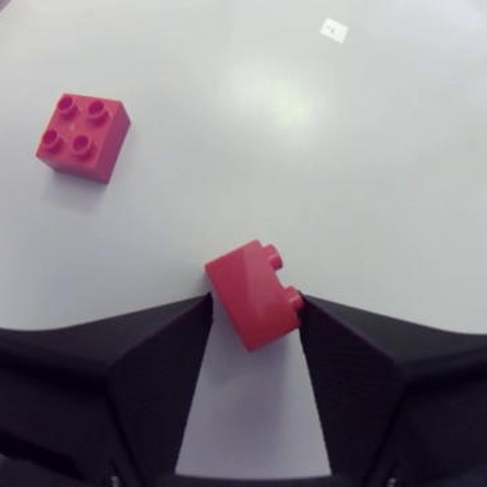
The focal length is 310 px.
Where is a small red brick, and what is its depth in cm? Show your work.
Location: (256, 294)
Edge pixels: (234, 250), (280, 337)
Apparent size = sqrt((280 - 234)**2 + (337 - 250)**2) = 98 px
Physical size ~ 3.2 cm
Distance = focal length * physical size / apparent size = 310 * 3.2 / 98 = 10.1 cm
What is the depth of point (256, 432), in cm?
11.2
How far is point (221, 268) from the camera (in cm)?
9.8
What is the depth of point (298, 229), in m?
0.131
